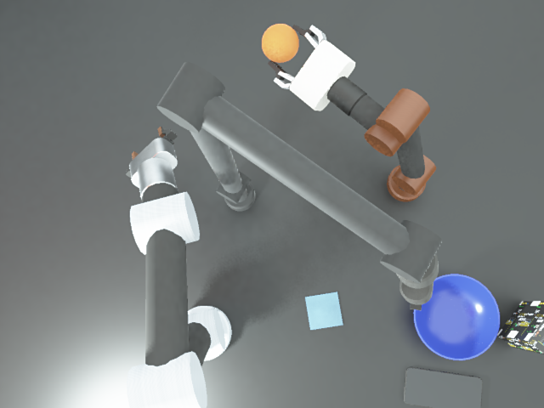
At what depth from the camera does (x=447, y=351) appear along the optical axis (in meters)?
1.12

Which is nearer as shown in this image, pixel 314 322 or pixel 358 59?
pixel 314 322

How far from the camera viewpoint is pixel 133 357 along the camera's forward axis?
1188 millimetres

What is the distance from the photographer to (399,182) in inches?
43.64

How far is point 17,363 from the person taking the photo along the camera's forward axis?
1.20 m

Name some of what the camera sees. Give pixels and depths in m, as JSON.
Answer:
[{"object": "bowl", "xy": [458, 318], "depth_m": 1.153}, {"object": "phone", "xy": [441, 389], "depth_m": 1.127}, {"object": "tile", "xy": [324, 310], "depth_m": 1.176}]

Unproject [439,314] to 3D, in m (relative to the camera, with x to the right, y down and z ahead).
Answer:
(0.355, 0.235, 1.157)

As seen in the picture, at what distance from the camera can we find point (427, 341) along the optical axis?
3.679ft

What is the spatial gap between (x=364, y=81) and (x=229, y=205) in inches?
16.66

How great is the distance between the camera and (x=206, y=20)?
4.318 ft

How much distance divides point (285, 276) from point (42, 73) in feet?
2.50

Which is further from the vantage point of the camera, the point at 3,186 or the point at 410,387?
the point at 3,186

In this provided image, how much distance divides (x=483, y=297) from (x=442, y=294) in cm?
8.1

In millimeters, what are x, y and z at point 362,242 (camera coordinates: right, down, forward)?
(198, 85, 1198)

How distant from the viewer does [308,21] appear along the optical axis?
4.259 feet

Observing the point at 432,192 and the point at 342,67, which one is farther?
the point at 432,192

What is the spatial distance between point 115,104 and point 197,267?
437 millimetres

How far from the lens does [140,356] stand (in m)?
1.19
